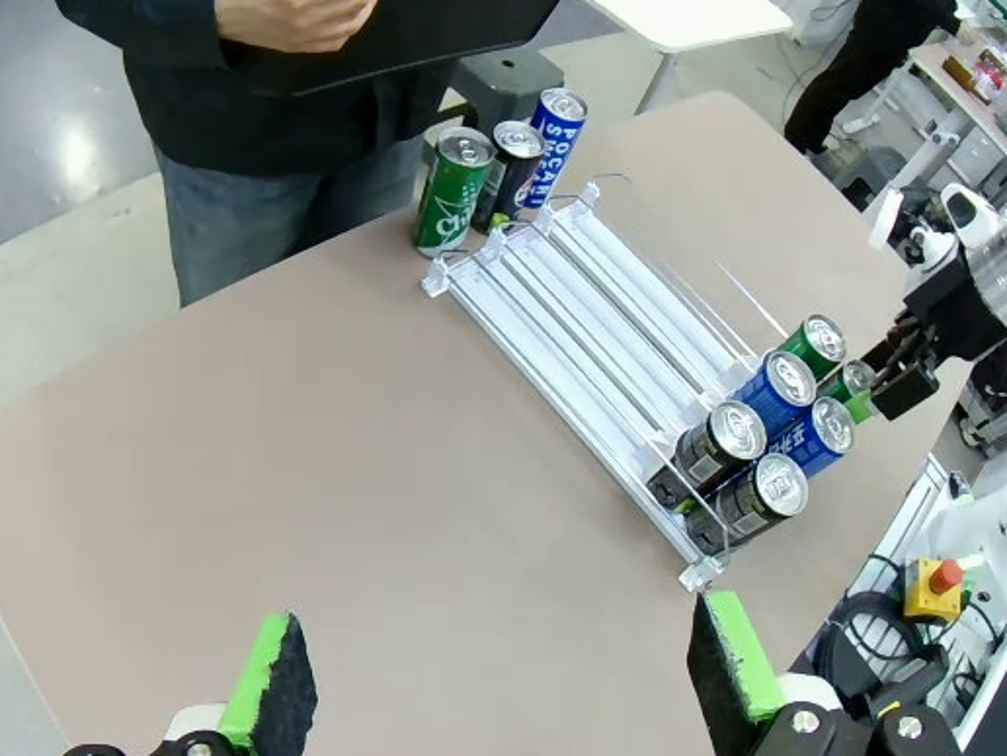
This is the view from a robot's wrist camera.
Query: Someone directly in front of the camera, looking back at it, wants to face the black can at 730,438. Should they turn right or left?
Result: left
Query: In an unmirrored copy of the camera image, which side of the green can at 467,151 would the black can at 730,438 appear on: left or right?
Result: right
